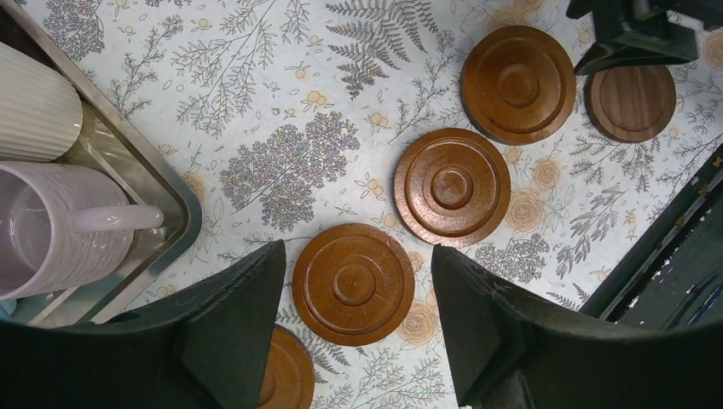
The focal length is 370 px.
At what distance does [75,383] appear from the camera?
0.05 meters

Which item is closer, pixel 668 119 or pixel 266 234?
pixel 266 234

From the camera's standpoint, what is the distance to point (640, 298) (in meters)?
0.36

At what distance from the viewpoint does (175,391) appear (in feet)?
0.21

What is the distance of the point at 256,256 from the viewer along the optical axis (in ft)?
0.41

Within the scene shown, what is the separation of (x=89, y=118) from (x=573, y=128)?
44.4 centimetres

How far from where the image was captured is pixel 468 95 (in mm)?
334

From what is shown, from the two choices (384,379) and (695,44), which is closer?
(695,44)

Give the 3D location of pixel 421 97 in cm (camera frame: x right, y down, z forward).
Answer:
(5.4, -10.3, 34.1)

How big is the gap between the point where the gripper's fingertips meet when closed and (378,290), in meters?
0.19

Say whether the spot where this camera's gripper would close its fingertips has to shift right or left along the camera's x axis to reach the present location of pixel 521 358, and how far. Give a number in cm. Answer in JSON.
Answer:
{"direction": "right", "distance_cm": 3.2}

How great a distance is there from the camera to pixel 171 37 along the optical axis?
324mm

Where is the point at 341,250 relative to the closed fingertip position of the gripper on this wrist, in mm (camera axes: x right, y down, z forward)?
(-17, 19, 178)

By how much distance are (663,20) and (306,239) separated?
0.957 feet

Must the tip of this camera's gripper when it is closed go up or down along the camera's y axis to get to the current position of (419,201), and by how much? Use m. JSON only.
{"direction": "up", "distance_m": 0.025}

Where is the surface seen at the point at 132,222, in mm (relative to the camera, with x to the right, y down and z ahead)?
(-164, 10, 258)

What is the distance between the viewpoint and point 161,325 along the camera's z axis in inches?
2.59

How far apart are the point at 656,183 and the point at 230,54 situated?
42.7 cm

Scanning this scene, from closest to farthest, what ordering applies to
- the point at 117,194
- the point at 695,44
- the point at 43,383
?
1. the point at 43,383
2. the point at 695,44
3. the point at 117,194

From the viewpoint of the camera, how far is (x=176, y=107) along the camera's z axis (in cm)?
32.4

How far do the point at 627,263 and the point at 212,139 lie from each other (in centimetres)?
41.4

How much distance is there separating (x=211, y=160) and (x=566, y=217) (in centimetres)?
33.8

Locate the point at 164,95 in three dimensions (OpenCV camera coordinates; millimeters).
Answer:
(-176, -100, 323)

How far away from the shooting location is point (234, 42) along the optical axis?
0.33 meters

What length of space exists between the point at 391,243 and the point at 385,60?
16.9cm

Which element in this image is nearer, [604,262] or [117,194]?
[117,194]

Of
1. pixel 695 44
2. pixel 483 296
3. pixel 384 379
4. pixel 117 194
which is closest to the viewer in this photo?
pixel 483 296
